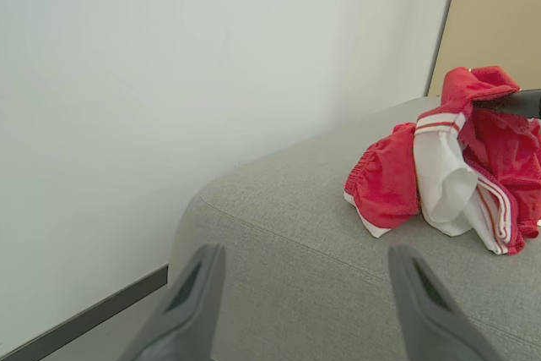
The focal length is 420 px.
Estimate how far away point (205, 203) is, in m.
0.56
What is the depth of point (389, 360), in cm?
43.0
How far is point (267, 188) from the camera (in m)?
0.56
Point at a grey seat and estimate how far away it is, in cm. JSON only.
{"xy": [309, 349], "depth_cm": 48.0}
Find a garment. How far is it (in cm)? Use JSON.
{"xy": [455, 169], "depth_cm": 41.5}
